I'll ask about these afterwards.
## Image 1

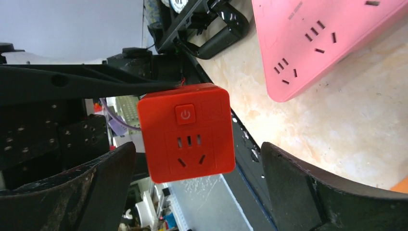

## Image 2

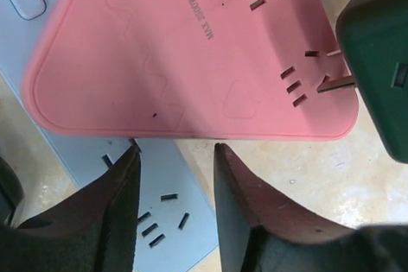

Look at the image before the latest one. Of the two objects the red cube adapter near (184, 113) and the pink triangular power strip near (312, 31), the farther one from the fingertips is the pink triangular power strip.
